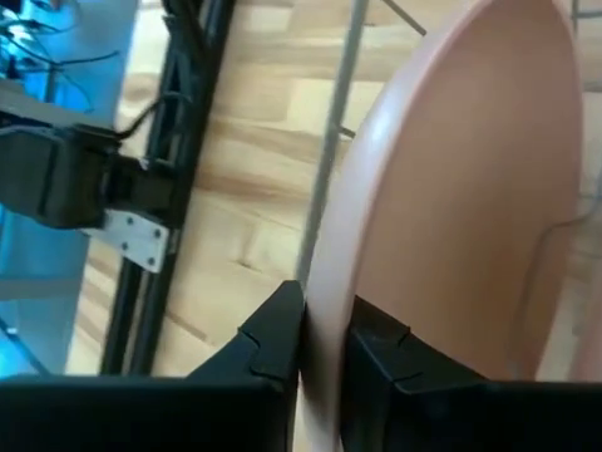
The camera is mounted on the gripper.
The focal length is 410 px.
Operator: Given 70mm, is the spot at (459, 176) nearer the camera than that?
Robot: Nope.
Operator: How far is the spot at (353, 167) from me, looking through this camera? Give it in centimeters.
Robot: Around 8.7cm.
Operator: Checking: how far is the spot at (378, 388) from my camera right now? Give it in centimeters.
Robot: Around 6.3cm.
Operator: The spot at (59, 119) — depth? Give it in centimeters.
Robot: Around 179.4cm.
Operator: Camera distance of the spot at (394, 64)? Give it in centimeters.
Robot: Around 31.2cm.
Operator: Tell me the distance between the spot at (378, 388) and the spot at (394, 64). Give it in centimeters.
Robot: Around 29.4cm.
